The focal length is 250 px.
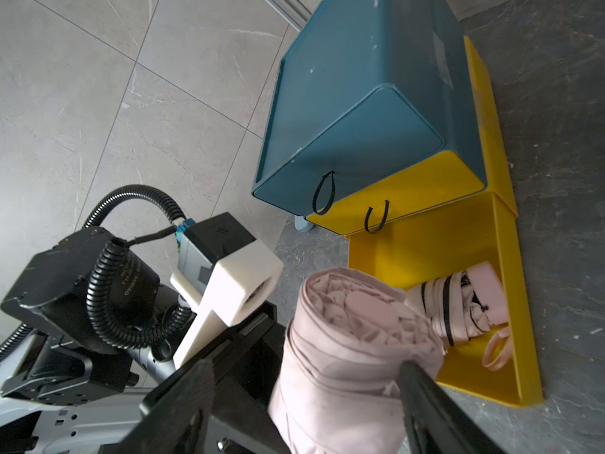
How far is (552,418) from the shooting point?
7.96 inches

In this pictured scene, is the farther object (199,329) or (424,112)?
(424,112)

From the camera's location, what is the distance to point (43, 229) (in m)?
0.546

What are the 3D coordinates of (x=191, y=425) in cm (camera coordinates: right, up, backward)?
(-3.1, -5.2, -7.2)

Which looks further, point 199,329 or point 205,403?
point 199,329

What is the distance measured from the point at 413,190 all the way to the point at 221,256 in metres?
0.194

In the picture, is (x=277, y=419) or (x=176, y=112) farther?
(x=176, y=112)

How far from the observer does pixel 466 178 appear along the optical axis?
0.215m

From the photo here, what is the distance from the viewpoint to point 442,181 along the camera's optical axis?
0.736ft

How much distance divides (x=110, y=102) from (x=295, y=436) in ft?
2.195

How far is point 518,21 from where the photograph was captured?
0.327 m

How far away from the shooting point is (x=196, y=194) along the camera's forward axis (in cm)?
65.1

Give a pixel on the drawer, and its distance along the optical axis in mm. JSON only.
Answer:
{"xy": [509, 220], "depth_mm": 245}

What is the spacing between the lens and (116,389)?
0.629ft

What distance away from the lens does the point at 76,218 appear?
56.4 cm

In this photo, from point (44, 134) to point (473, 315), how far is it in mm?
761

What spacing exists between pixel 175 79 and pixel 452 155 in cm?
60.4

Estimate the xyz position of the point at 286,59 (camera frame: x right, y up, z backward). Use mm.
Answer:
(-22, 214, -348)
